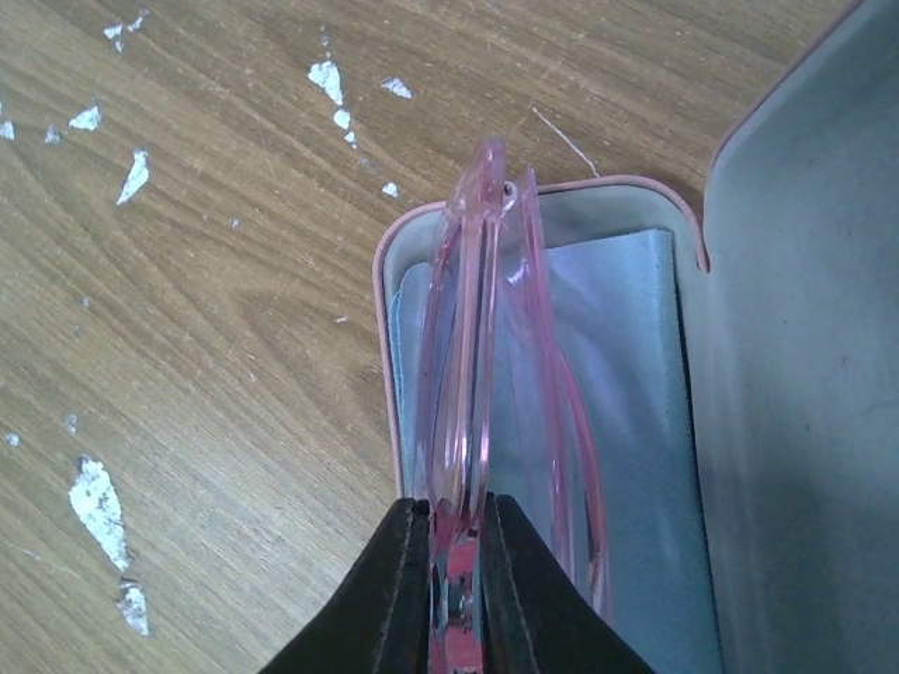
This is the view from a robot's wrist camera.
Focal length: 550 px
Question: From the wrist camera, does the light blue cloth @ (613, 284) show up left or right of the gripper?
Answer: right

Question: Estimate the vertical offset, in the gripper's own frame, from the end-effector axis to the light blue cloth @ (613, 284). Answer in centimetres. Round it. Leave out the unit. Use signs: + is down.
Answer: -3

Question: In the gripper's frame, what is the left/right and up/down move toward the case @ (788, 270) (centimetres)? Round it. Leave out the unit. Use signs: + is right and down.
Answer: [5, -4]

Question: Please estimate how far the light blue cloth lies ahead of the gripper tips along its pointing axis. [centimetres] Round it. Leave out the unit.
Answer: 4

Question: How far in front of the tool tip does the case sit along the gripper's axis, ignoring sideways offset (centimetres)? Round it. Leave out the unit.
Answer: 1

